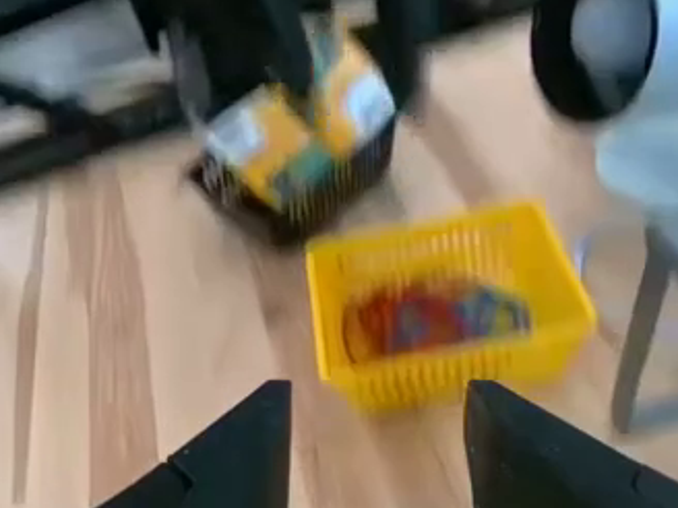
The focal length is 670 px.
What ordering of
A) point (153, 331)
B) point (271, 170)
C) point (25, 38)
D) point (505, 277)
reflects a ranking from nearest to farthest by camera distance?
point (505, 277) → point (153, 331) → point (271, 170) → point (25, 38)

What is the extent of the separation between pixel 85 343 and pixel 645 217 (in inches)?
16.63

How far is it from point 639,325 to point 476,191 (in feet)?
0.82

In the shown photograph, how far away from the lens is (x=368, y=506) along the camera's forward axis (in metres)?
0.37

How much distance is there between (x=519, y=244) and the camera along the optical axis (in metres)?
0.45

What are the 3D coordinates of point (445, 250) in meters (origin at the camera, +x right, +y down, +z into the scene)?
(0.071, -0.002, 0.454)

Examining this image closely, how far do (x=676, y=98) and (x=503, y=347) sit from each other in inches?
7.25

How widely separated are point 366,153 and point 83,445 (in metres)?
0.30

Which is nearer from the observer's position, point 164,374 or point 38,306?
point 164,374

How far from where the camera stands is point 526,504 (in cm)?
8.0

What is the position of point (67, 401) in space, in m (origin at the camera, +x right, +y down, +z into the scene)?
(-0.193, 0.105, 0.464)

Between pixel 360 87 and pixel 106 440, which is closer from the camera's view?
pixel 106 440

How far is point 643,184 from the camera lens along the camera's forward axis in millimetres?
499

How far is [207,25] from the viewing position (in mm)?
322

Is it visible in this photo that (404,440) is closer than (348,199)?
Yes

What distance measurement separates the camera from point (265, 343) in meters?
0.47

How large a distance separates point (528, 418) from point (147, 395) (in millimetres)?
406

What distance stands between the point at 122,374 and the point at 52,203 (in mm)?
258

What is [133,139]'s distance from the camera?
2.276ft

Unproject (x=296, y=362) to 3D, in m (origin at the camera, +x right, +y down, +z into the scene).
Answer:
(-0.029, 0.074, 0.452)

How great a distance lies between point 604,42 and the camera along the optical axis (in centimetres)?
43.0

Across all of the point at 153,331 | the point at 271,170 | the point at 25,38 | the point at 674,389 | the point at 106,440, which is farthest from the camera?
the point at 25,38

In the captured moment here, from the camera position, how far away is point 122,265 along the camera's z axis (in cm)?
56.3
